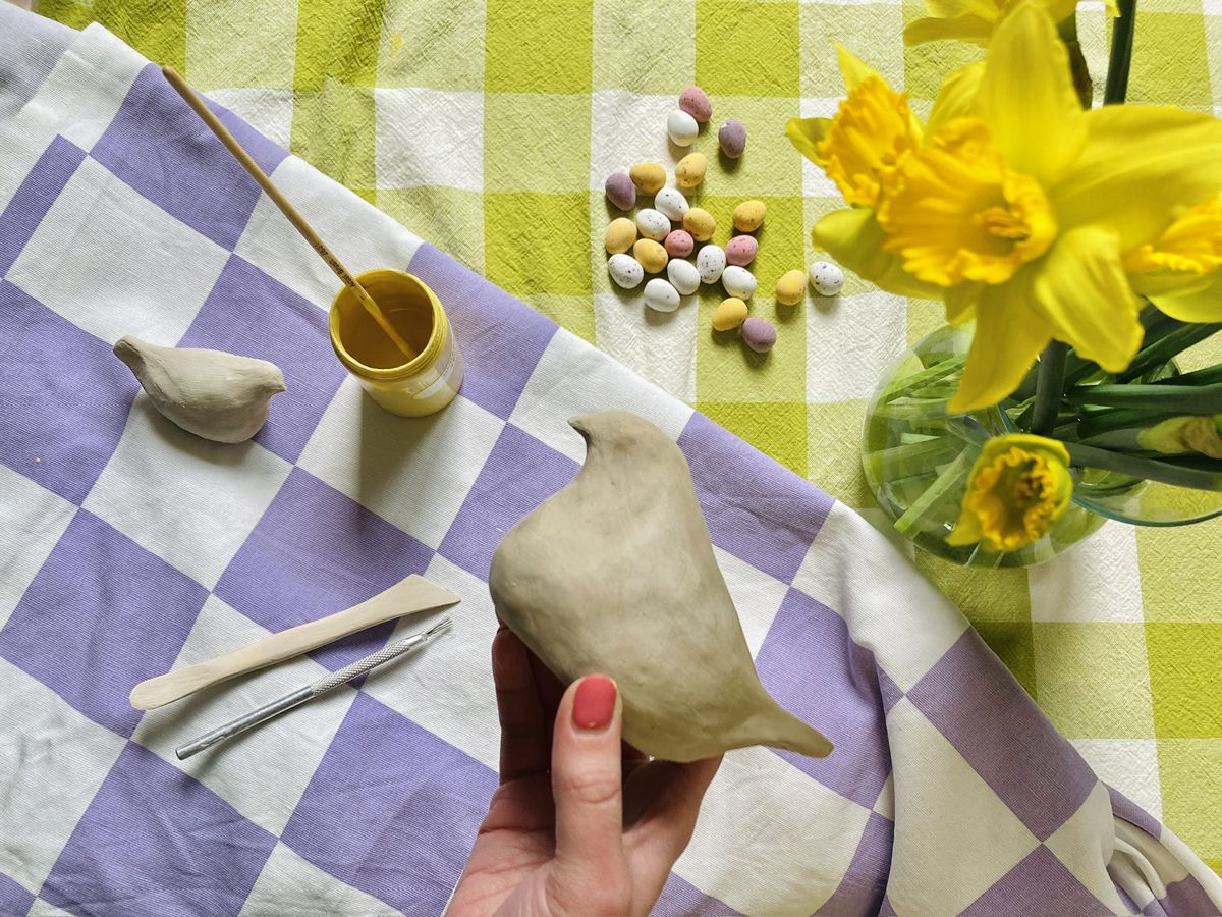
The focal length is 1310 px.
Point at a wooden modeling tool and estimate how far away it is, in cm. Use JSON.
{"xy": [294, 642], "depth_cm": 55.8}
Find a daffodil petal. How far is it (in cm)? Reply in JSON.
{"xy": [1090, 298], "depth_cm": 33.9}
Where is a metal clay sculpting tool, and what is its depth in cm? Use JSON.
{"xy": [311, 691], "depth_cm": 55.5}
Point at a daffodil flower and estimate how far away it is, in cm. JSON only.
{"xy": [1013, 493], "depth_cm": 36.8}
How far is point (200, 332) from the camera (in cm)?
58.9
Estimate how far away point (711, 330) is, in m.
0.623
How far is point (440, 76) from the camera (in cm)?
63.7
